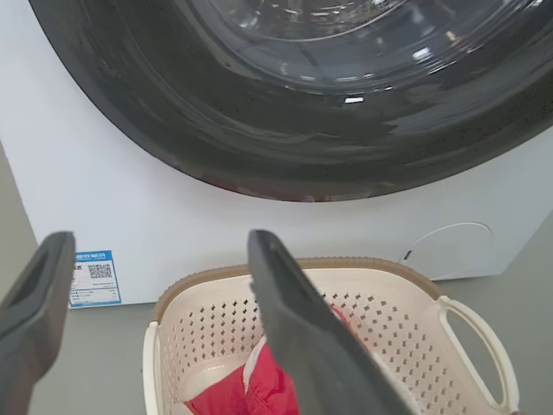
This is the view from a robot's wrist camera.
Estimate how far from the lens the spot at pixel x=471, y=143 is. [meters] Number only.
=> 0.464
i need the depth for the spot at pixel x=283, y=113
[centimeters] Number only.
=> 40.0
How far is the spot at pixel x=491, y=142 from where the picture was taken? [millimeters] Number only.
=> 465
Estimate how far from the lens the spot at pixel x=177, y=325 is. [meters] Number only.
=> 0.473
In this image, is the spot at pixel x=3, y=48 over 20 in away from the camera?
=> No.
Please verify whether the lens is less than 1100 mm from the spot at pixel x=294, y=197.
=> Yes.
